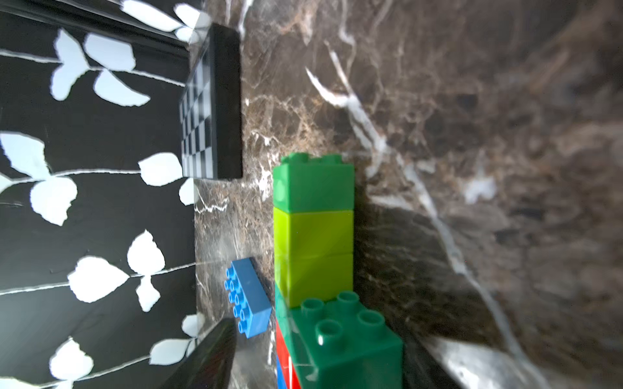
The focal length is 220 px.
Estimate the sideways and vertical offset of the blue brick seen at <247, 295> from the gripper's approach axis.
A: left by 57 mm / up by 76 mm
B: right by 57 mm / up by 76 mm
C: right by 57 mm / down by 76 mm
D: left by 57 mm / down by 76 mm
D
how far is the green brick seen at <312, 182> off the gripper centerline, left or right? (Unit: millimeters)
Right by 1 mm
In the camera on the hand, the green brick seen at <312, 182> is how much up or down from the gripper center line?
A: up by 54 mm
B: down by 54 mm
A
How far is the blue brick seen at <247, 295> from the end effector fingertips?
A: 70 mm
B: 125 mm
B
